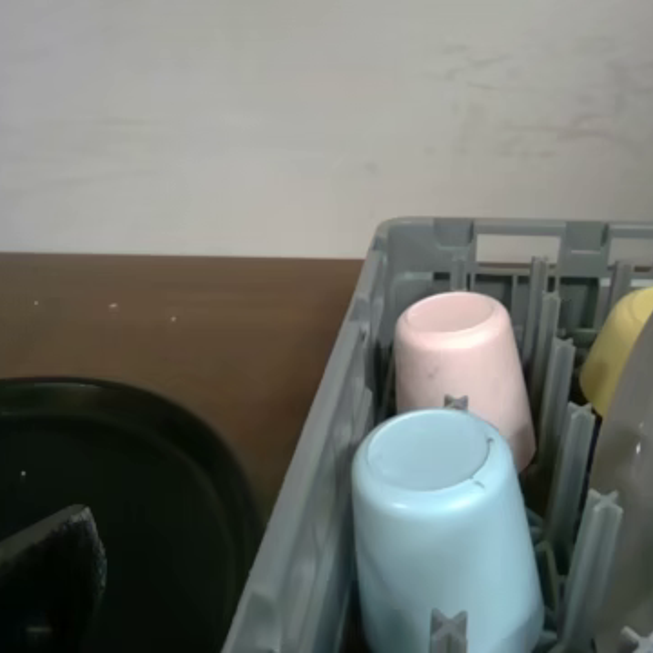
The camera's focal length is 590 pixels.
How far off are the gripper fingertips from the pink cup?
roughly 185 mm
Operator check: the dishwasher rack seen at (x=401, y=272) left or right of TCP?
right
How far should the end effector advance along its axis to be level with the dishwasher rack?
roughly 356 mm
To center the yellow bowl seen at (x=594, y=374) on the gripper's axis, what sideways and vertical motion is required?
119 mm right; 90 mm down
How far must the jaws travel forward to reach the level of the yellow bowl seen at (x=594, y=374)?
roughly 215 mm
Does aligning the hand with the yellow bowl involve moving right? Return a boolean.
true
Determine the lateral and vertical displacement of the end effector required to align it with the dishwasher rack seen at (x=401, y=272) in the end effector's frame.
16 mm right; 80 mm down
